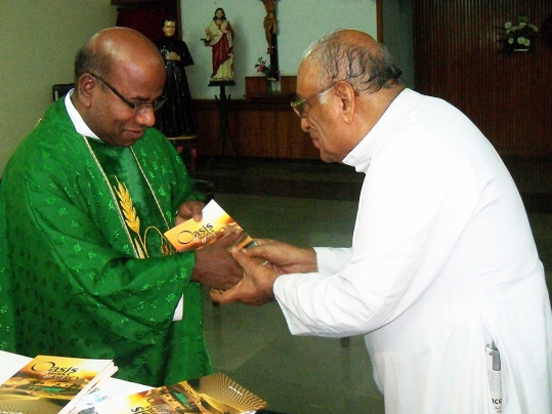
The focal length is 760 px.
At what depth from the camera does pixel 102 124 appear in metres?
2.29

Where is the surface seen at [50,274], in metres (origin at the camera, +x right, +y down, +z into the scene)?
(-0.64, 0.19, 2.15)

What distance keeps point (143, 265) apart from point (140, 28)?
10.5m

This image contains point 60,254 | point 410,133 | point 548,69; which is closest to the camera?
point 410,133

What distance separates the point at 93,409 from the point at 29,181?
85 centimetres

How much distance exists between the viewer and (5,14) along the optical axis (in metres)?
9.65

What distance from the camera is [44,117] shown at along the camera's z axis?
8.00 feet

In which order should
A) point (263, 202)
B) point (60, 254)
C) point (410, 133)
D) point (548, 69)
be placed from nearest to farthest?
point (410, 133)
point (60, 254)
point (263, 202)
point (548, 69)

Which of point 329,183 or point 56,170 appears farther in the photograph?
point 329,183

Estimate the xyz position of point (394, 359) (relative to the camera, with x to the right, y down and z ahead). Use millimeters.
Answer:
(296, 379, 1895)

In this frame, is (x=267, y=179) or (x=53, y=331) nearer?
(x=53, y=331)

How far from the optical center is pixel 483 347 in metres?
1.80

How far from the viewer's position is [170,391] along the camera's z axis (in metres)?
1.61

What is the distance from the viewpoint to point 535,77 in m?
10.4

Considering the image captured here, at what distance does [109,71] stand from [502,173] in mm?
1129

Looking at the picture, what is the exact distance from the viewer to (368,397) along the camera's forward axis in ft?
12.0

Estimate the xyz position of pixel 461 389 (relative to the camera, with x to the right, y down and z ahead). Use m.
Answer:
(0.44, 0.44, 1.83)

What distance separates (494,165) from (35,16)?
9506 mm

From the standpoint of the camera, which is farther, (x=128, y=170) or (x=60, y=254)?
(x=128, y=170)

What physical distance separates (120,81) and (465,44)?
919 cm

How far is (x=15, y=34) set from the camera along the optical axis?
32.3 feet

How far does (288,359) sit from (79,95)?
7.59ft

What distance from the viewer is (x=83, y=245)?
2085 mm
